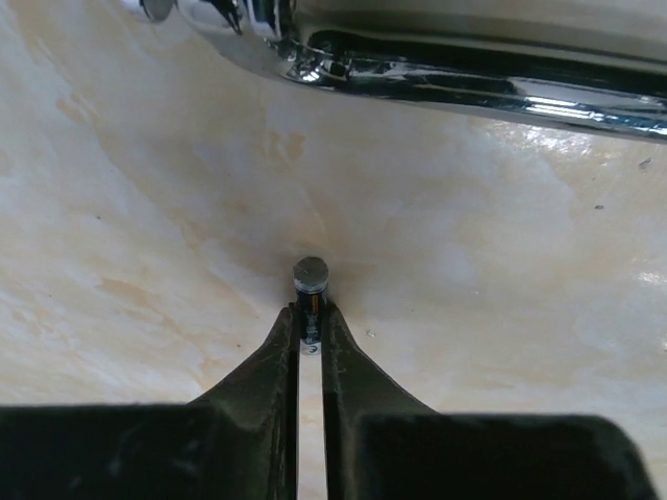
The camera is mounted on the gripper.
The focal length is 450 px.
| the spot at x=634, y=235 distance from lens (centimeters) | 10 |
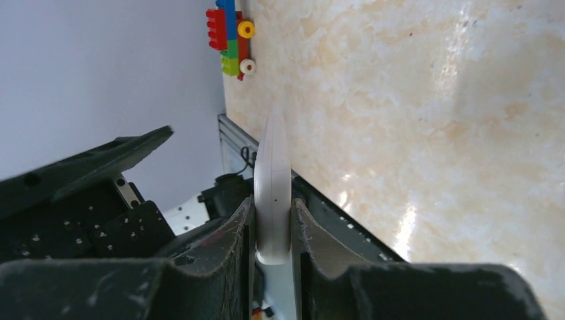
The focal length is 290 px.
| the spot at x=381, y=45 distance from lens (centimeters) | 30 |
